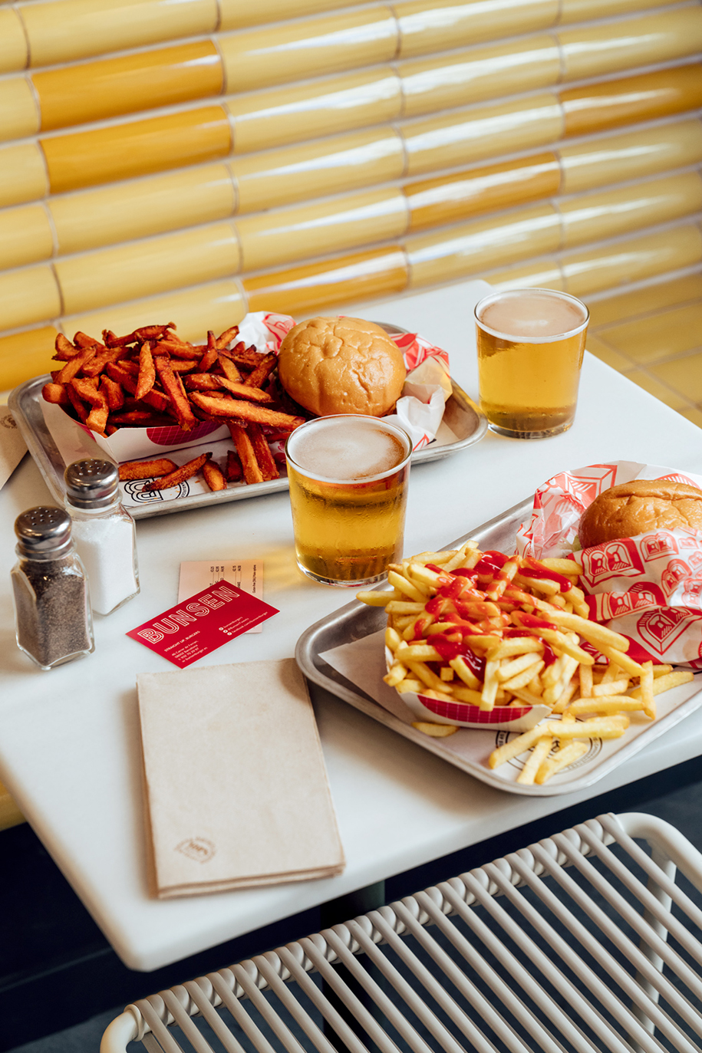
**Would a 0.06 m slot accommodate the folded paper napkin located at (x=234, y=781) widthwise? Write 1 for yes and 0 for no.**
0

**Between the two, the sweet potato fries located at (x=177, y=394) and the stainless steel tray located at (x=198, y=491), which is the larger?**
stainless steel tray

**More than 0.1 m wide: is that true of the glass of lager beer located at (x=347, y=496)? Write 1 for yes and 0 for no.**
0

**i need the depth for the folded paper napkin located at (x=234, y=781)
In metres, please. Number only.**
1.011

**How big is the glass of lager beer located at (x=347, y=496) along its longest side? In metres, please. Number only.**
0.119

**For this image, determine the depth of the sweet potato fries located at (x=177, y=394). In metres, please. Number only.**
1.242

